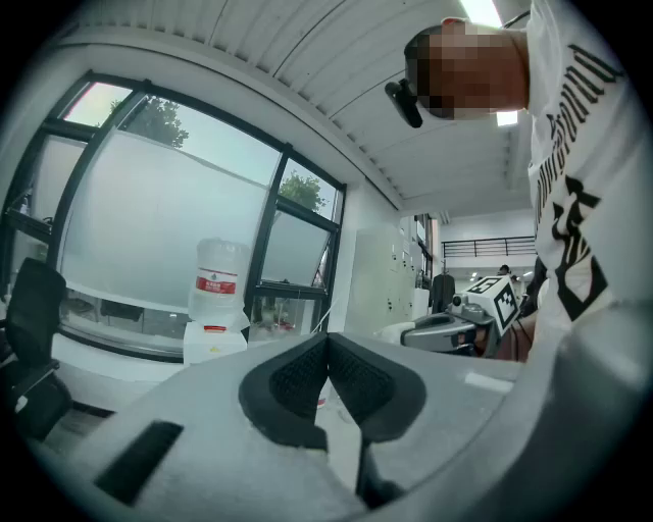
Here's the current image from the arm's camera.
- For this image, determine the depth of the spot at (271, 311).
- 62 in.
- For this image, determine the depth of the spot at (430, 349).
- 7 in.
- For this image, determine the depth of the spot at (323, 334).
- 4 in.
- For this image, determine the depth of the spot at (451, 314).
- 8 in.
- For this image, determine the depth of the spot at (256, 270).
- 49 in.
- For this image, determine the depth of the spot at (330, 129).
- 52 in.
